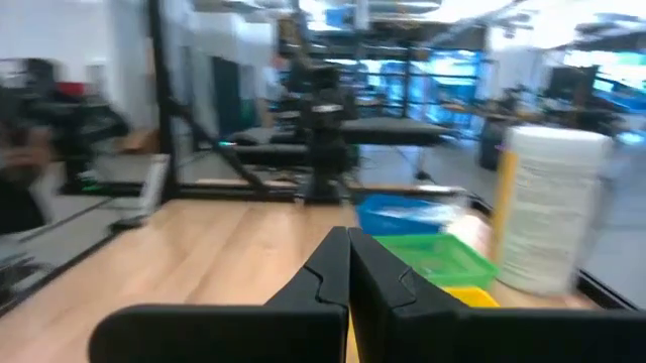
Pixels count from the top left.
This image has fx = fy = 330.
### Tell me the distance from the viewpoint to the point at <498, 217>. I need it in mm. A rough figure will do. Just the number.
464

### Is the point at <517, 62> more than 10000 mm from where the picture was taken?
Nope

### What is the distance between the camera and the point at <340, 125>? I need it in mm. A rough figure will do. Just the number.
608

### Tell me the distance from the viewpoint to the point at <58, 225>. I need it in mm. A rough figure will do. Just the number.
607

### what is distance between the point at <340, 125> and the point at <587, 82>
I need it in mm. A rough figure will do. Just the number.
4166

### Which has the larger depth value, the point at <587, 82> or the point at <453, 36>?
point at <453, 36>

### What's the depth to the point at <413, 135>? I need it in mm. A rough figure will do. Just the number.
1089

